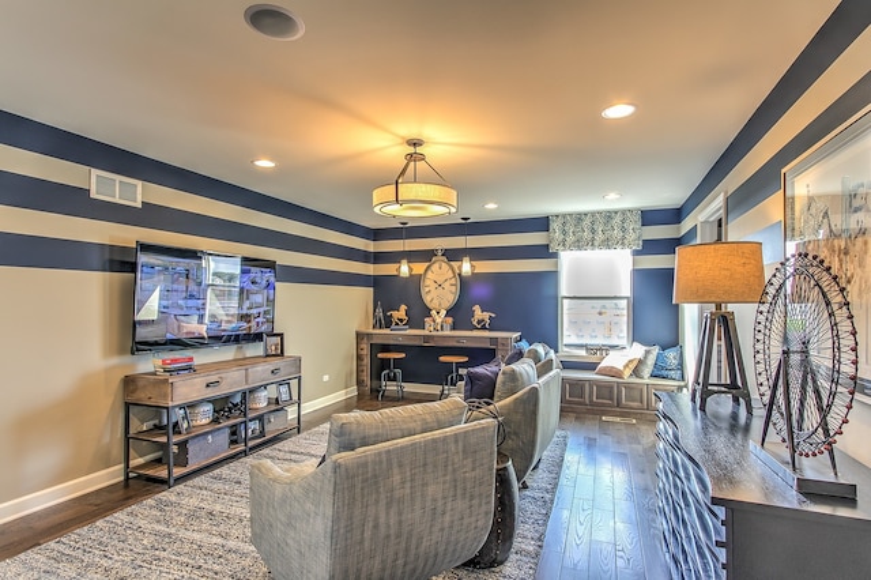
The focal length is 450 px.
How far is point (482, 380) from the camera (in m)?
3.287
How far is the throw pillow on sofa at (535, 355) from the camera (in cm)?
446.3
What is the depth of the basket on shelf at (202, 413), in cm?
373.0
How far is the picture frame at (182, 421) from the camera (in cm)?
354.7
